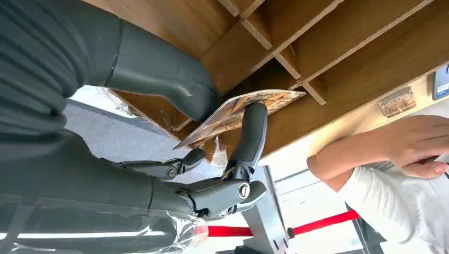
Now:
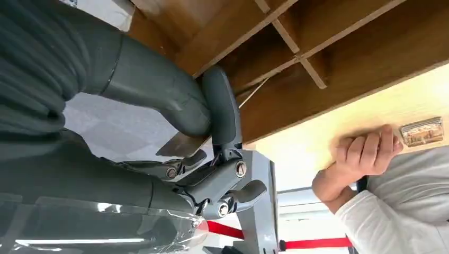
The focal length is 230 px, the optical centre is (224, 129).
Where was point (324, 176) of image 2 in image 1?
[317, 161]
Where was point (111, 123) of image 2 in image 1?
[97, 150]
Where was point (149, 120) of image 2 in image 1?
[134, 139]
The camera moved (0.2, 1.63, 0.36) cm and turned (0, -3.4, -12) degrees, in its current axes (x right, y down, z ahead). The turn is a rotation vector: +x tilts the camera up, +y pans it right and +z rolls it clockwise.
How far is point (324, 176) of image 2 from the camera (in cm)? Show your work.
In image 1: (317, 161)
Lens distortion: small
Corrected for the turn = (317, 161) rotated by (0, 3.4, 12) degrees = (324, 182)
Shift in y = 182 - 176 = 6 px, too small to triangulate
Estimated depth ≈ 61.4 cm
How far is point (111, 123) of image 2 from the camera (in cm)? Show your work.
In image 1: (97, 150)
Lens distortion: small
Corrected for the turn = (97, 150) rotated by (0, 3.4, 12) degrees = (113, 125)
Shift in x = 113 - 111 = 2 px, too small to triangulate
Estimated depth ≈ 198.2 cm
